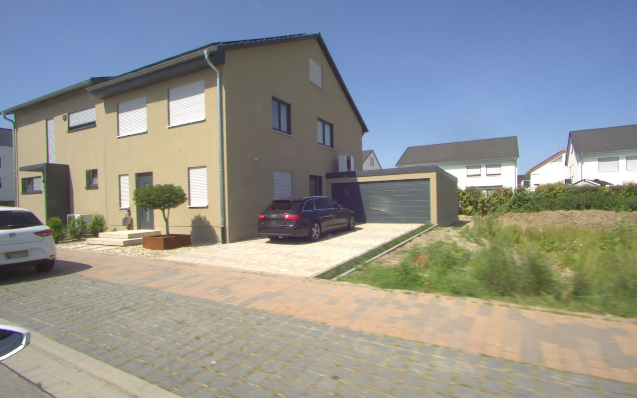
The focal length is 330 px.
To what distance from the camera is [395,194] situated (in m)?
15.5

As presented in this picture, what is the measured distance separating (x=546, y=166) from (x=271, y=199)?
60190mm

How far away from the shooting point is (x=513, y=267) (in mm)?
5101

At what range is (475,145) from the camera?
1727 inches

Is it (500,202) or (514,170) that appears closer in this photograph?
(500,202)

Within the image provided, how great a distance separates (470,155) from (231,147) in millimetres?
37249

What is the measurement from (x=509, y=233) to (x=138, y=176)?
16.2m

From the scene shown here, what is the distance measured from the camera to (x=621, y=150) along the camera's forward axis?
32130mm

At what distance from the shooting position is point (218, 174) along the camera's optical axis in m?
11.0

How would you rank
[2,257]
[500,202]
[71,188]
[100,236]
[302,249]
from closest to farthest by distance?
1. [2,257]
2. [302,249]
3. [100,236]
4. [71,188]
5. [500,202]

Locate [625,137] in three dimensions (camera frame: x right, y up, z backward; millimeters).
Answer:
(32565, 6896, -34585)

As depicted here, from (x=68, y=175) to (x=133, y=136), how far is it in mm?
5024

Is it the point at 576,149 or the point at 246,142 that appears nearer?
the point at 246,142

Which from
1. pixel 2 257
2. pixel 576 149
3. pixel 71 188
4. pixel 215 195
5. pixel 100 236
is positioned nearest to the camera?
pixel 2 257

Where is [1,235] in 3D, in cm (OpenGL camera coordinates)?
(-612, -57, -629)

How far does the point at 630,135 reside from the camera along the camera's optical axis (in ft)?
114

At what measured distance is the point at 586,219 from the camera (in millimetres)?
21917

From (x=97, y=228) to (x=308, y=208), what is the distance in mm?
9162

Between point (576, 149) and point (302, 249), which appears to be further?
point (576, 149)

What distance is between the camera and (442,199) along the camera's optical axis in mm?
15743

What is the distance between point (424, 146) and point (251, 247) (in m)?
43.8

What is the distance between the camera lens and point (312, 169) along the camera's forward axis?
52.2ft

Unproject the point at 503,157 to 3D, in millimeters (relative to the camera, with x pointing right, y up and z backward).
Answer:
(21605, 5416, -38056)
